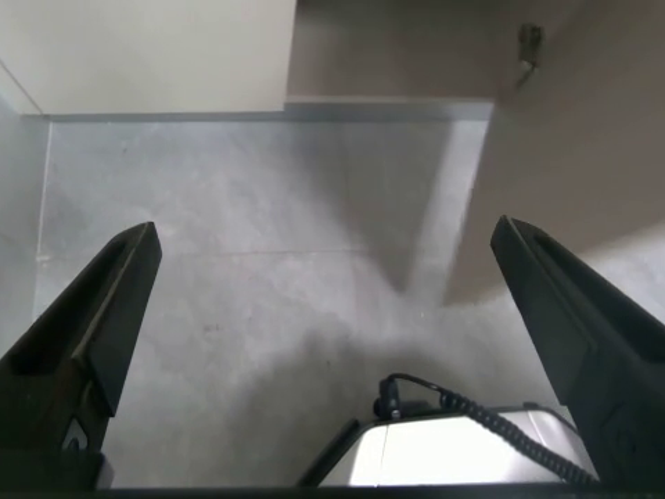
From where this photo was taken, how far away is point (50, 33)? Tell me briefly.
0.506 meters or so.

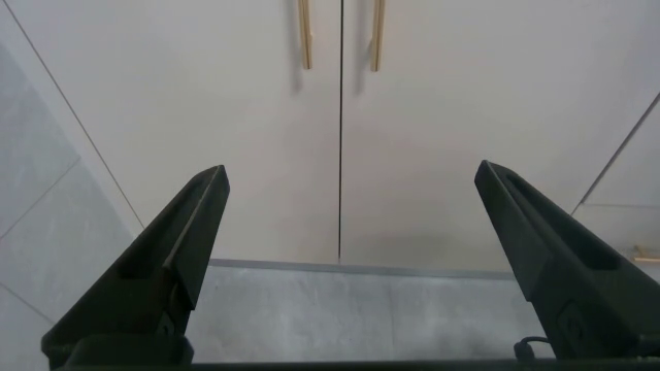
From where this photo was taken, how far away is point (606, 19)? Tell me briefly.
0.352 meters or so.

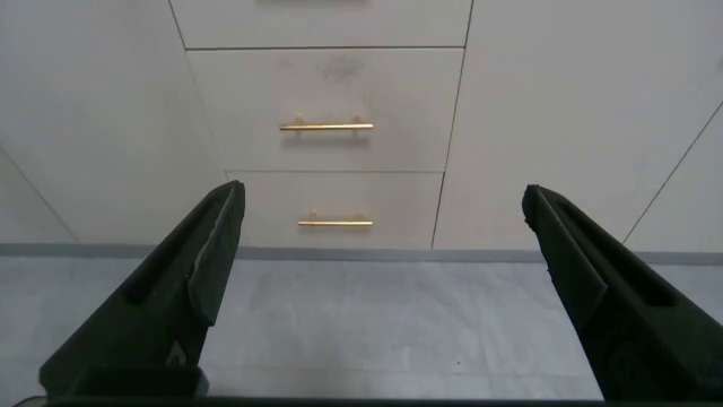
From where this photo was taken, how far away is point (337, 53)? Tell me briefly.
0.535 meters or so.

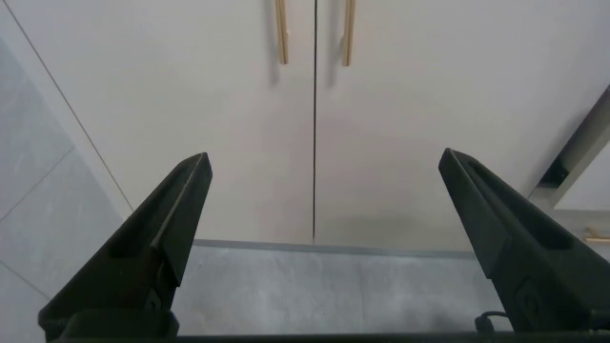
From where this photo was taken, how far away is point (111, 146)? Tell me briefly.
0.508 meters or so.

